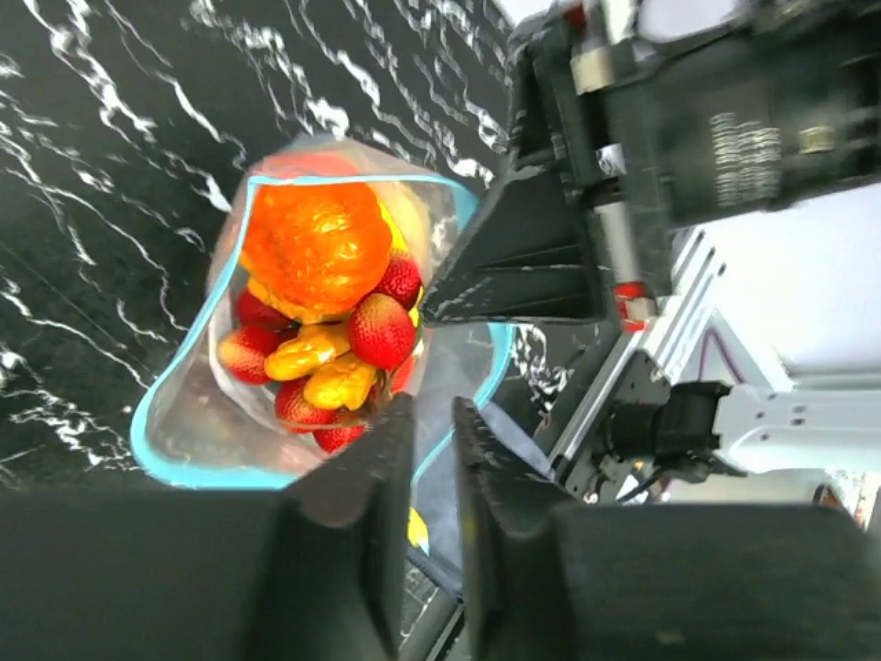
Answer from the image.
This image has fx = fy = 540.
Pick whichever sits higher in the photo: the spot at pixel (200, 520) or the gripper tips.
the gripper tips
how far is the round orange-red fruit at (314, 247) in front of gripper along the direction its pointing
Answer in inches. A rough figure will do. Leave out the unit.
4
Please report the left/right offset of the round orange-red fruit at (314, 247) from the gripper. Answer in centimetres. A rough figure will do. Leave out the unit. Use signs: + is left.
+6
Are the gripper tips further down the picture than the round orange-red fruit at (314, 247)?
yes
